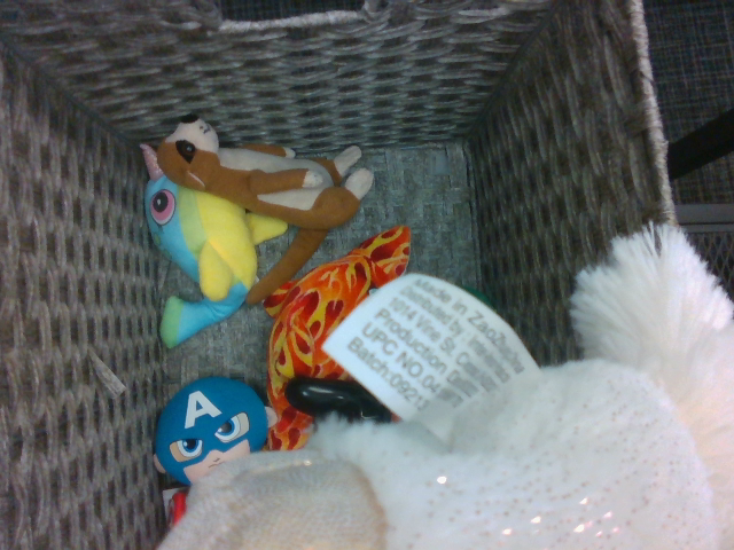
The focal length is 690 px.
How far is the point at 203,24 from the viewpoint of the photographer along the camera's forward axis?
0.273 m

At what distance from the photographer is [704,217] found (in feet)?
2.125

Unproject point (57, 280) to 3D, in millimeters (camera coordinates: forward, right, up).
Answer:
(301, -133, -5)

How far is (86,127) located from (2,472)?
167 millimetres

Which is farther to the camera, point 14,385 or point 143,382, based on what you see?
point 143,382

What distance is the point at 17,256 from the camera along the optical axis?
0.271m

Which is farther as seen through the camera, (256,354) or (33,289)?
(256,354)

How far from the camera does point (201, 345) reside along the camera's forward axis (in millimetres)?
435

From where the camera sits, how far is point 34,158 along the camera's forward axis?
0.288 meters

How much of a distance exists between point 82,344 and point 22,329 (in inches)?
2.01

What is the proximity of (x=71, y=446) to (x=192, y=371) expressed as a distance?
0.131 metres

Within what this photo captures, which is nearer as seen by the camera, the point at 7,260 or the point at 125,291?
the point at 7,260

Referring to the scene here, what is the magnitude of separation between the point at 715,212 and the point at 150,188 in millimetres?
509

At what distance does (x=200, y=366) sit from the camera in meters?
0.434

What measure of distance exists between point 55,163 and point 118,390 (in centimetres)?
11.7

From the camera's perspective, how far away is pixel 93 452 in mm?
325

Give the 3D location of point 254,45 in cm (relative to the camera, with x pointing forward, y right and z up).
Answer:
(29.4, -4.8, 9.4)

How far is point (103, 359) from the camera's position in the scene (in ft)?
1.128

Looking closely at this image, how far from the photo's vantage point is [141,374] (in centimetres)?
39.2

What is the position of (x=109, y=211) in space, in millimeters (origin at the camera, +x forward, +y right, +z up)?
(361, -134, 30)
